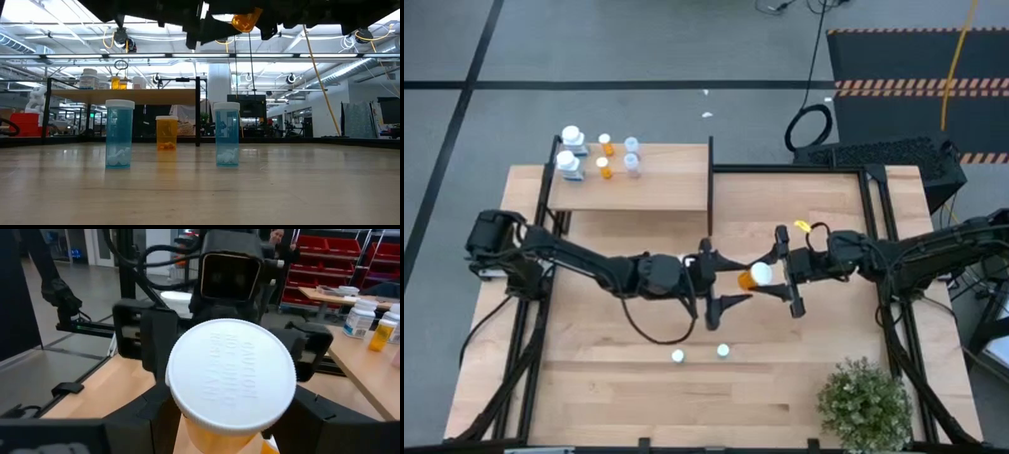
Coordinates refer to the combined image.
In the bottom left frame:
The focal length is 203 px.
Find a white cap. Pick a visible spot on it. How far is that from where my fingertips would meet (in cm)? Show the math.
Where the fingertips would meet: pixel (220, 377), depth ~ 10.9 cm
White cap: pixel (231, 376), depth ~ 6.6 cm
Forward = object depth - fingertip depth = 6.6 - 10.9 = -4.3 cm
Right of the fingertips ~ 0.0 cm
Down from the fingertips ~ -0.8 cm
Distance = sqrt(forward**2 + right**2 + down**2) = sqrt((-4.3)**2 + 0.0**2 + (-0.8)**2) = 4.4 cm
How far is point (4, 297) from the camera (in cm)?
179.5
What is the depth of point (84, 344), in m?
2.442
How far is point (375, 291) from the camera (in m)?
2.564
